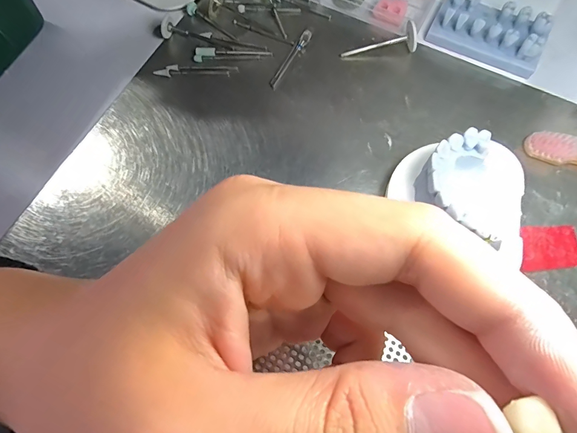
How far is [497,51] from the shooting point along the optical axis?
0.727 feet

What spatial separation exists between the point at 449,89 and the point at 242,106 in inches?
5.14

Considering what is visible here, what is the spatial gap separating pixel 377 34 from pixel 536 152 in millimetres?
124

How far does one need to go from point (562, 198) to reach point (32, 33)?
344 mm

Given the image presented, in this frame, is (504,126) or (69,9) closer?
(504,126)

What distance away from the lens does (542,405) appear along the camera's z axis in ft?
0.205

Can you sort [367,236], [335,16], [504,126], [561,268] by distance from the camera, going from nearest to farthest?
[367,236], [561,268], [504,126], [335,16]

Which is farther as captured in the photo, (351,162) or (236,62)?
(236,62)

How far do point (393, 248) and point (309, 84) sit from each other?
0.581 feet

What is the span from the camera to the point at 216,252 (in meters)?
0.074

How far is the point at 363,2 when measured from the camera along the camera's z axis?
24.2cm

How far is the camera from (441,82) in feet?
0.726

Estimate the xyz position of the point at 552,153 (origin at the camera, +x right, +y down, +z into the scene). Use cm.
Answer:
(14.8, -3.5, 19.7)

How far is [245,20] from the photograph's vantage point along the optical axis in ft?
0.783

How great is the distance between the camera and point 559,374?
61 mm

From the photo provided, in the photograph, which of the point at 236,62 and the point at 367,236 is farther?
the point at 236,62

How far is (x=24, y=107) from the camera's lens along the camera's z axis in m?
0.217

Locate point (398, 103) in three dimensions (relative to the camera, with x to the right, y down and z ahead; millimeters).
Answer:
(68, -70, 216)

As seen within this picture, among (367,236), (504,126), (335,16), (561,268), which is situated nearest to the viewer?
(367,236)

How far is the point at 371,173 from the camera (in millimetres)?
200

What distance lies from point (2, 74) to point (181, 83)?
0.383ft

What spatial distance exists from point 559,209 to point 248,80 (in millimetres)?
195

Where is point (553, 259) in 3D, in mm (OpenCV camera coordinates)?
(137, 22, 181)
